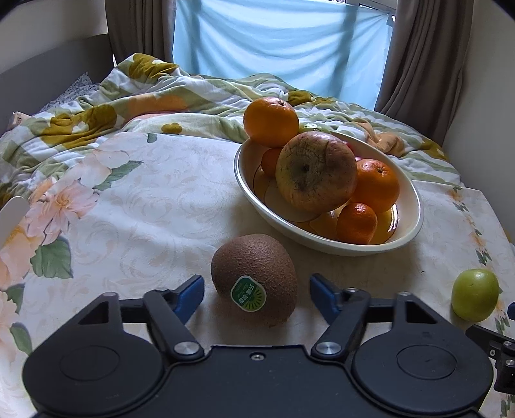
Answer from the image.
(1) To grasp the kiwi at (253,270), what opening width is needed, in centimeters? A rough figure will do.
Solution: I'd put it at 5cm.
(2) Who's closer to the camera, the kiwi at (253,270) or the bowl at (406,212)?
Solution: the kiwi
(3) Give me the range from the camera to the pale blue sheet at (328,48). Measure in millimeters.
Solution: Looks like 1064mm.
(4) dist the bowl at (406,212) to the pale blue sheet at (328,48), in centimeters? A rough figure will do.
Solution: Straight line: 134cm.
